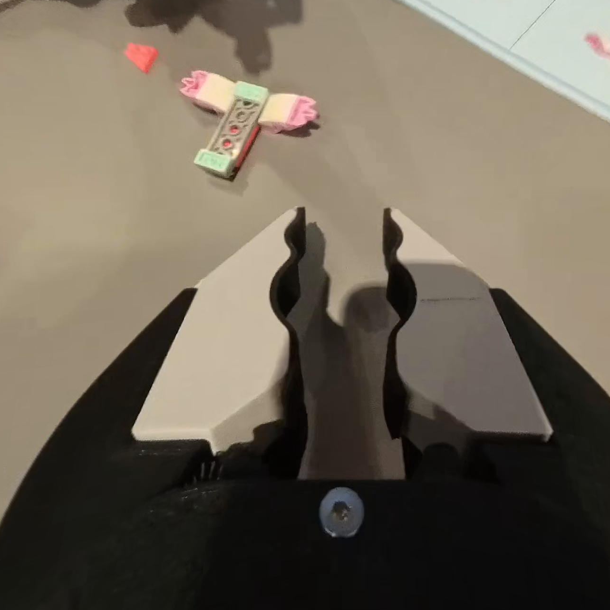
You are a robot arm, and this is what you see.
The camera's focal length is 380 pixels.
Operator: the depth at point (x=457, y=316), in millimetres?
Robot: Approx. 85 millimetres
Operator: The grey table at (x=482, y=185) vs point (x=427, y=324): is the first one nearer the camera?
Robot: No
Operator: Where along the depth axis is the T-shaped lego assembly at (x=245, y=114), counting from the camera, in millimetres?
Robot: Approx. 182 millimetres
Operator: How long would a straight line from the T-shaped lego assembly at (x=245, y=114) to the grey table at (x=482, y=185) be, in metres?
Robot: Approx. 0.120 metres
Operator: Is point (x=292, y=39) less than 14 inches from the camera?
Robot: Yes
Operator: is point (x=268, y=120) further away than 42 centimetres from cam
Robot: No
